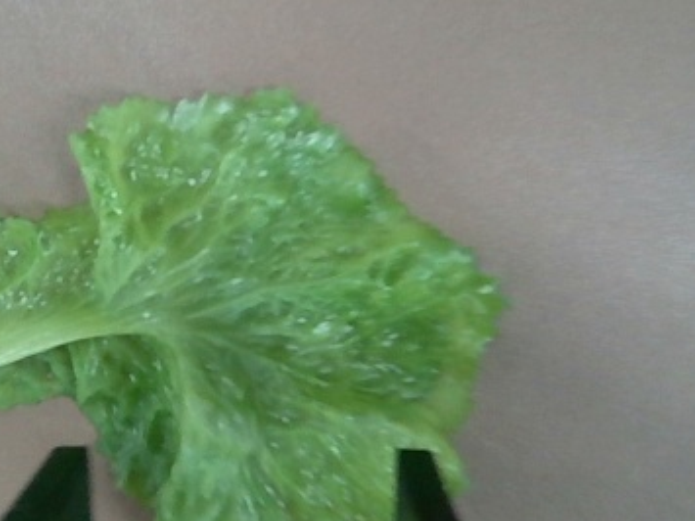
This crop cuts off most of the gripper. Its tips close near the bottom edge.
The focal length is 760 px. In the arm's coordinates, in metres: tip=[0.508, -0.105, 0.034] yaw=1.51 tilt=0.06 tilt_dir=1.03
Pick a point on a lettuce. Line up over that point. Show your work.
Lettuce: at (243, 326)
Where the gripper would land: (241, 465)
Gap right in the image: about 0.001 m
Gap up in the image: about 0.034 m
Image right, in the arm's axes = (cos(yaw), sin(yaw)) = (cos(1.51), sin(1.51)) = (0.061, 0.998)
Image up, in the arm's axes = (-sin(yaw), cos(yaw)) = (-0.998, 0.061)
Move = gap right * image right + gap up * image up = 0.001 * (0.061, 0.998) + 0.034 * (-0.998, 0.061) = (-0.034, 0.003) m
Goal = tip + move = (0.508, -0.105) + (-0.034, 0.003) = (0.474, -0.102) m
Distance to move = sqrt((-0.034)^2 + 0.003^2) = 0.034 m
Lined up before the move (within 0.02 m)? 0.034 >= 0.02, so no
